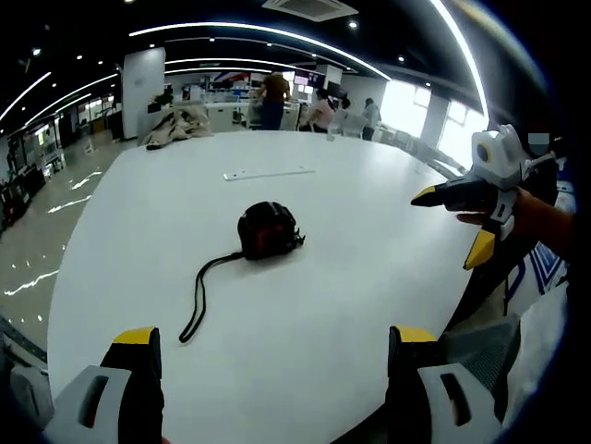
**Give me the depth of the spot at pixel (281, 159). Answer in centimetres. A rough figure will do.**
68

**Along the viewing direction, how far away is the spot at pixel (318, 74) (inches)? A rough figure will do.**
114

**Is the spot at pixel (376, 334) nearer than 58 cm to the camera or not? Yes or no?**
yes

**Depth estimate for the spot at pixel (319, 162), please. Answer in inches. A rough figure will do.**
28

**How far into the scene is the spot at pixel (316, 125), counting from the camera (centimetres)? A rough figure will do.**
297

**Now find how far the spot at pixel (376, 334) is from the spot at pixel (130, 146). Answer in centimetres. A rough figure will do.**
484

